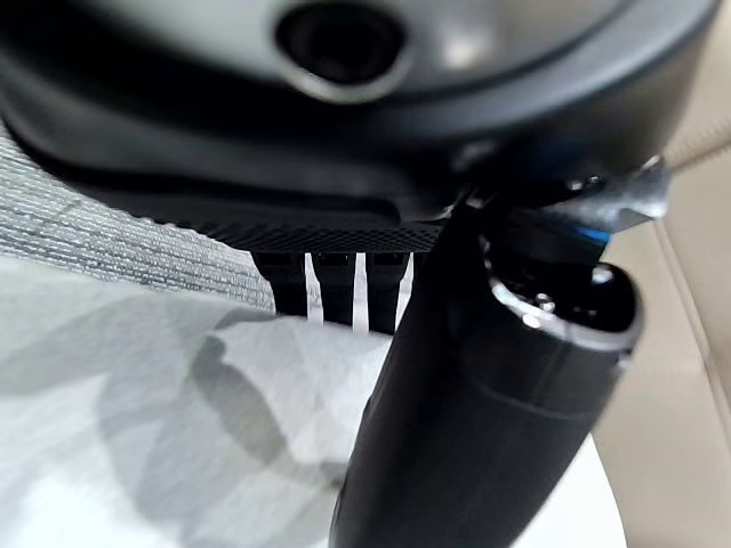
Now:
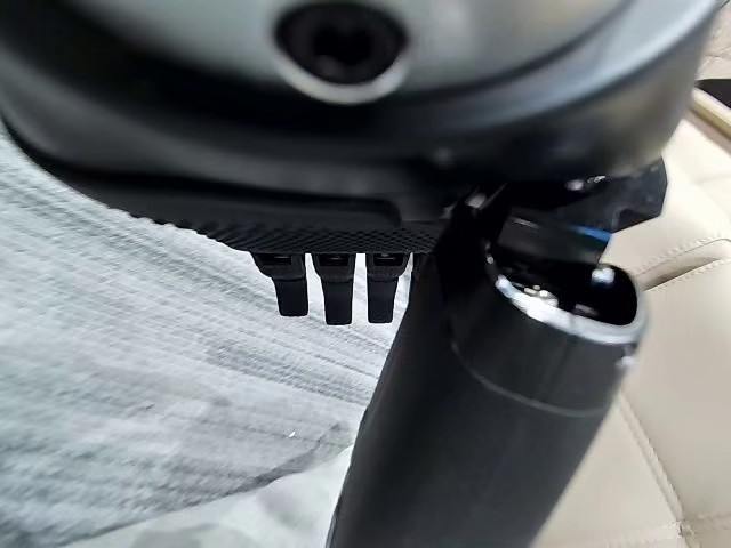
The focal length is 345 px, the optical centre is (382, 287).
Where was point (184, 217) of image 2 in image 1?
on the gripper
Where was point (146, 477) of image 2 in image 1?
hidden
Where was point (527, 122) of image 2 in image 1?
on the gripper
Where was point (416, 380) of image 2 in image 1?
on the gripper
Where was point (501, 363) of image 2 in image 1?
on the gripper
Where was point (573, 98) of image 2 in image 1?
on the gripper
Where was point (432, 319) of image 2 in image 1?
on the gripper
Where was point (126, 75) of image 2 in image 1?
on the gripper
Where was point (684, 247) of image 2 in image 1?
out of view
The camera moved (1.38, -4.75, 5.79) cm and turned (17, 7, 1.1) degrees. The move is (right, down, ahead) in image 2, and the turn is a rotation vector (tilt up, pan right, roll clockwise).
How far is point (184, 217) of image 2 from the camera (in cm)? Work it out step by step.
In image 1: it moves with the camera, so can't triangulate
Depth ~ 7.0 cm
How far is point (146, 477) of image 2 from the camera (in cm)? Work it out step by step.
In image 1: hidden, so can't triangulate
Depth ~ 20.5 cm
